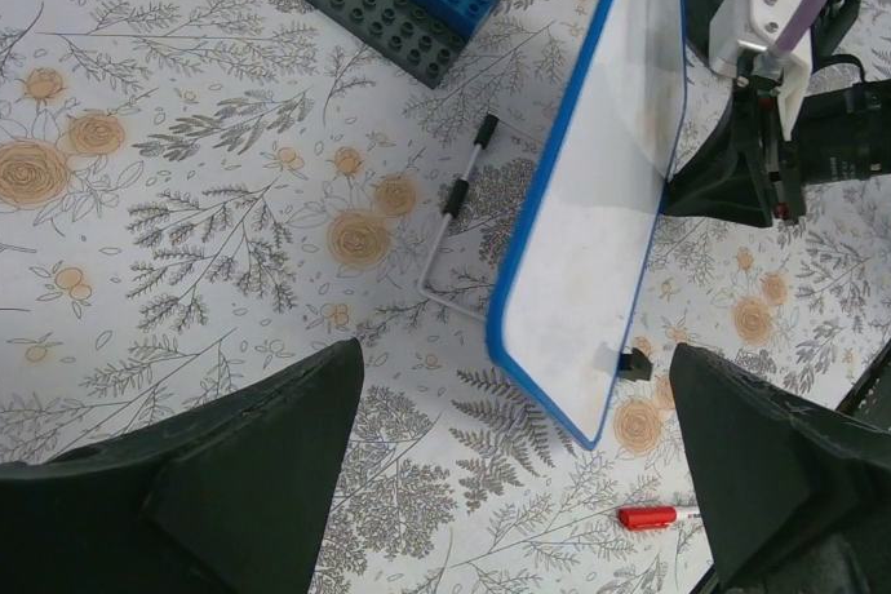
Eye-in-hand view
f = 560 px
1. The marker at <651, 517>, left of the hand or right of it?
right
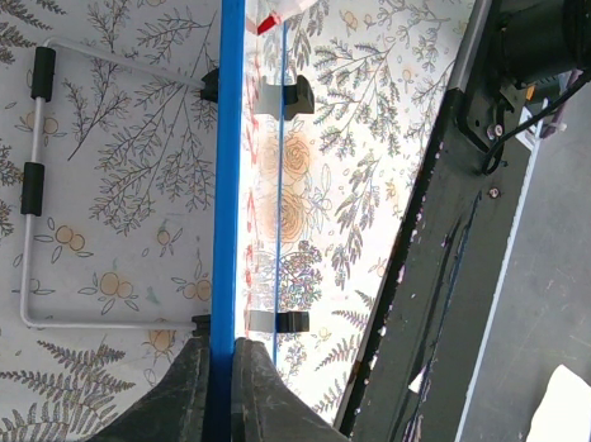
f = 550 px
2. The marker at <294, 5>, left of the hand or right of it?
right
